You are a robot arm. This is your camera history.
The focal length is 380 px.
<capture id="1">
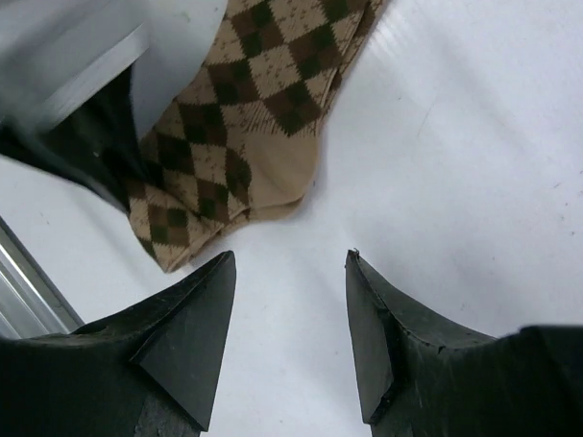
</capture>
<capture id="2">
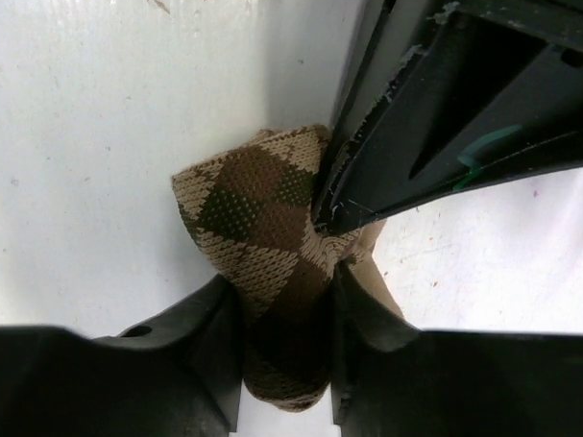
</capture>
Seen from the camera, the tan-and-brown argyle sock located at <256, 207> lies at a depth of 103 mm.
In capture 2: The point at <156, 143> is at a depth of 130 mm.
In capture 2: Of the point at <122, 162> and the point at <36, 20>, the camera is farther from the point at <122, 162>.
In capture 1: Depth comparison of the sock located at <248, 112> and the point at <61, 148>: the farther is the sock located at <248, 112>.
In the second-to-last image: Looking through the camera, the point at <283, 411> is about 274 mm away.
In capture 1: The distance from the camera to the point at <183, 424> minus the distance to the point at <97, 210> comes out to -184 mm.
